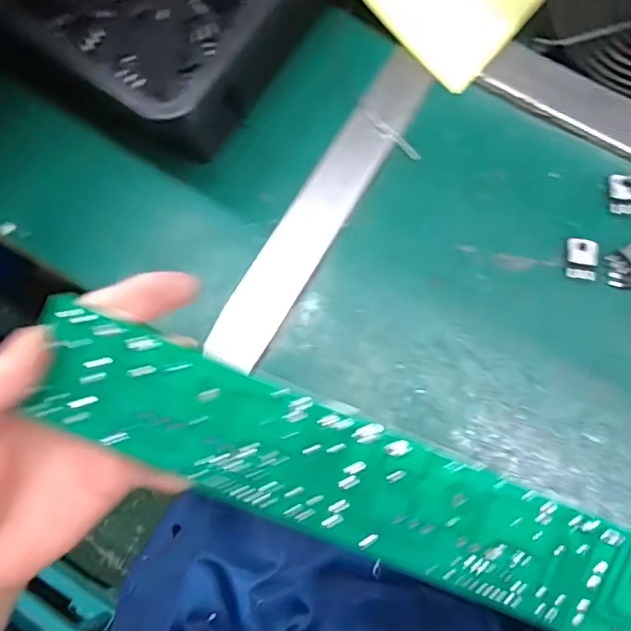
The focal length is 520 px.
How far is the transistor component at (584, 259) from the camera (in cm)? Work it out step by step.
Edges: (582, 238), (582, 280)
Real size ~ 2.5 cm
Size in pixels = 280 - 238 = 42 px
Distance from the camera = focal length * real size / size in pixels = 520 * 2.5 / 42 = 31.0 cm
